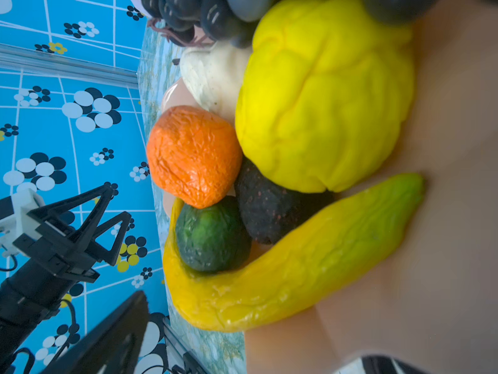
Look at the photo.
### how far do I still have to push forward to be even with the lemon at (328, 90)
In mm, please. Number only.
6

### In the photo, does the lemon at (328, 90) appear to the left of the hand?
No.

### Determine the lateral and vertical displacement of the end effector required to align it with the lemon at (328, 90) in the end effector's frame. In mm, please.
25 to the right, then 83 up

